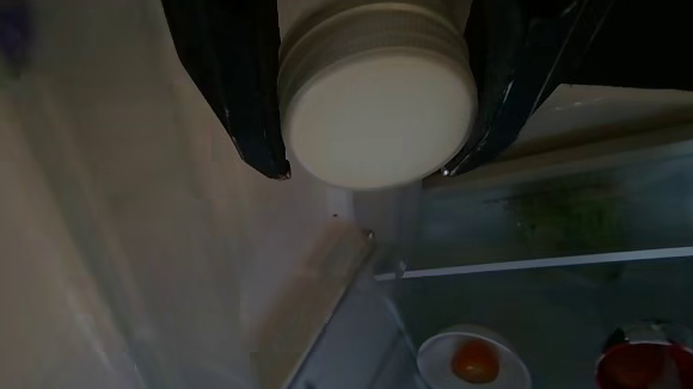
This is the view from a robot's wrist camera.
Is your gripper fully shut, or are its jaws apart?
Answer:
The jaws are apart, with a white ribbed object between them.
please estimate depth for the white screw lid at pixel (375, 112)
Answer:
8.0 cm.
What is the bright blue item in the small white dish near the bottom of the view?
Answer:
The item in the white dish is orange-red, not bright blue.
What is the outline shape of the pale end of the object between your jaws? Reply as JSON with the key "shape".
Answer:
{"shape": "round"}
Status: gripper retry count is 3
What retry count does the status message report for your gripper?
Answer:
The reported gripper retry count is 3.
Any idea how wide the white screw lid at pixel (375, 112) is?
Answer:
3.2 cm.
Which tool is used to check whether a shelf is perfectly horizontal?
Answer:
A spirit level
